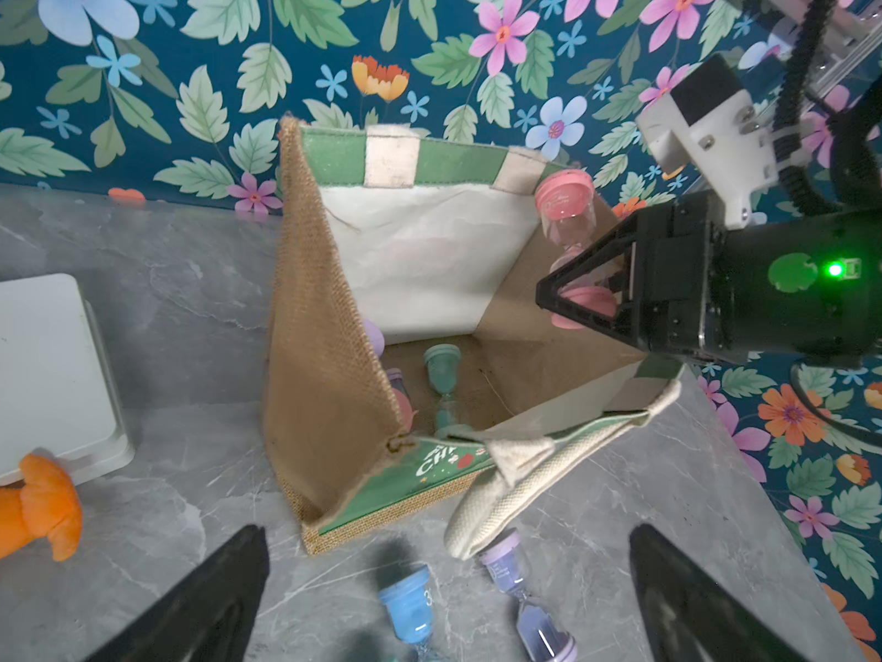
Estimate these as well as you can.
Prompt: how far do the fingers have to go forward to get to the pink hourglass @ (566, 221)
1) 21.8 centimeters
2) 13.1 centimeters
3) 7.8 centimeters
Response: 1

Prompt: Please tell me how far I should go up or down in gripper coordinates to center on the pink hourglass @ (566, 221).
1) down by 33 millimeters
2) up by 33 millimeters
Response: 2

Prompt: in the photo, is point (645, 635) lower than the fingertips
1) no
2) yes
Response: 2

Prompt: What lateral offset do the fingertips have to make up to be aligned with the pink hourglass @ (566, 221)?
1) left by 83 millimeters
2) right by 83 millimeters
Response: 2

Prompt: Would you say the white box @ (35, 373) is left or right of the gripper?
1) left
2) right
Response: 1

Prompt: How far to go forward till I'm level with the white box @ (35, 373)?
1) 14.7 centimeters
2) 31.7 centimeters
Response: 1

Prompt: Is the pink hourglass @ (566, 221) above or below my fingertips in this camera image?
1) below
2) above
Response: 2

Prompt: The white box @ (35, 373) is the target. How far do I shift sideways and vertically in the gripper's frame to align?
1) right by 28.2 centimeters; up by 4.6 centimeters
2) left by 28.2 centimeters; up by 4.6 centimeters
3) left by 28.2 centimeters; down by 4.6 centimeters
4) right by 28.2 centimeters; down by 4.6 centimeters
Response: 3

